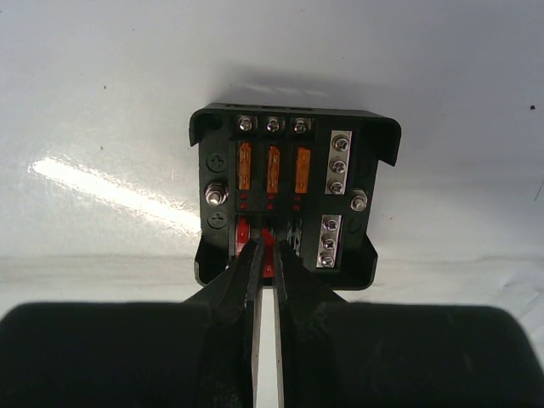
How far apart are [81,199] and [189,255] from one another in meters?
0.07

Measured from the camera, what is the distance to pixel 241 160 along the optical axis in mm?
140

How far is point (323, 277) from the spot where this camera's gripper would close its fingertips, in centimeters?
3.9

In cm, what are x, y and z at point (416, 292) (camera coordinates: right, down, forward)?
(9.0, 5.5, 21.1)

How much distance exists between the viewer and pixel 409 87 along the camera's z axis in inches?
6.32

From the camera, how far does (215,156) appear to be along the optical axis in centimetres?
15.3

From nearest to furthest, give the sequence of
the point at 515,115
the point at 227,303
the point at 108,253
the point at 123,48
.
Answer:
the point at 227,303 → the point at 123,48 → the point at 515,115 → the point at 108,253

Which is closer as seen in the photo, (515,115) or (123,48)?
(123,48)

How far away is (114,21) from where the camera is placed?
0.14m

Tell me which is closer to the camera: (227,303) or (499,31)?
(227,303)

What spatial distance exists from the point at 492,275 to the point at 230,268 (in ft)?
0.61

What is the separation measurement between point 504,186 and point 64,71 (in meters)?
0.23

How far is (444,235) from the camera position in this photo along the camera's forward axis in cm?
19.5

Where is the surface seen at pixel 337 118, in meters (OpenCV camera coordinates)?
(0.026, -0.036, 0.137)

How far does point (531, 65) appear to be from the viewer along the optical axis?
159 mm

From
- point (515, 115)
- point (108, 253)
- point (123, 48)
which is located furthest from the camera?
point (108, 253)

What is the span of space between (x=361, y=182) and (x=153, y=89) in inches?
4.23

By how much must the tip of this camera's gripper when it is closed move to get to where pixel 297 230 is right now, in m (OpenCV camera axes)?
(0.017, -0.006, 0.011)

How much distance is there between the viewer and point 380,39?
15.2 cm

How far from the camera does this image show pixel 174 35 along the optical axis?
147mm

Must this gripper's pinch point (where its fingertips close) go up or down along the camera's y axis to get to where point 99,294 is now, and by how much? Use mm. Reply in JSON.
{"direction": "down", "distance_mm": 36}

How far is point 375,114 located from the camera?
15.0 centimetres

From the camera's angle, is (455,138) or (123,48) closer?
(123,48)

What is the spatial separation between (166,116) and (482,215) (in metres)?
0.18

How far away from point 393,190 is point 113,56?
0.504ft

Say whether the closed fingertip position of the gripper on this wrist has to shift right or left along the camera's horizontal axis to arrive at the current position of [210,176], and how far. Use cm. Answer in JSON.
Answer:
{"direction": "left", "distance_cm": 2.5}

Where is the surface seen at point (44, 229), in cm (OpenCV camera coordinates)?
(-12.7, 1.3, 18.3)
